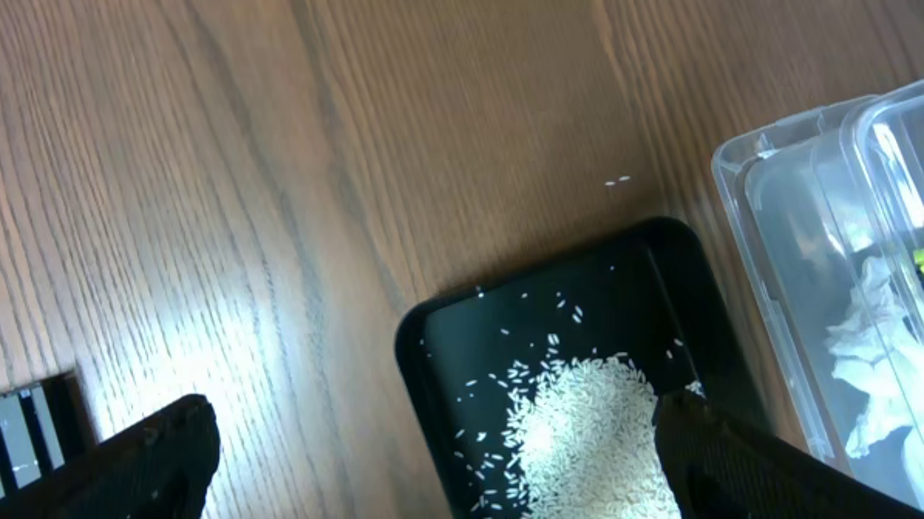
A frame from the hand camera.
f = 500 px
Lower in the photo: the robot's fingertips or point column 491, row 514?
point column 491, row 514
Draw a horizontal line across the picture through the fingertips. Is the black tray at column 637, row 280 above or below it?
above
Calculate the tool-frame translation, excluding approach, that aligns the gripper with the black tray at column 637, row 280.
right: 0.132 m, down: 0.091 m
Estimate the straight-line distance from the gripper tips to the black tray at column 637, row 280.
approx 0.262 m
